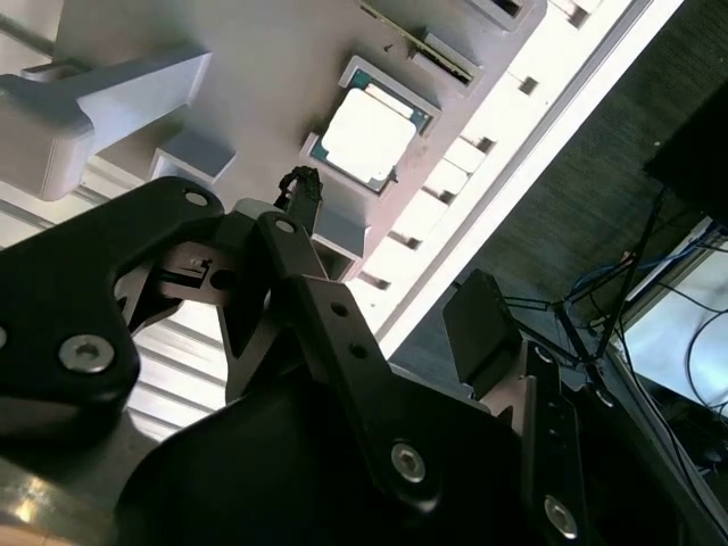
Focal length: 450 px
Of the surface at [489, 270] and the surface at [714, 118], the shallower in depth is the surface at [714, 118].
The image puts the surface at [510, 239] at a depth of 1245 millimetres.
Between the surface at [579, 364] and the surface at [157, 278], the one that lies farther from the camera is the surface at [579, 364].
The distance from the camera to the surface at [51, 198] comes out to 143 millimetres.
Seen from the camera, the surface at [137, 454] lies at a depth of 64 millimetres.
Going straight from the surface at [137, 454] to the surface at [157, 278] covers 45 millimetres.
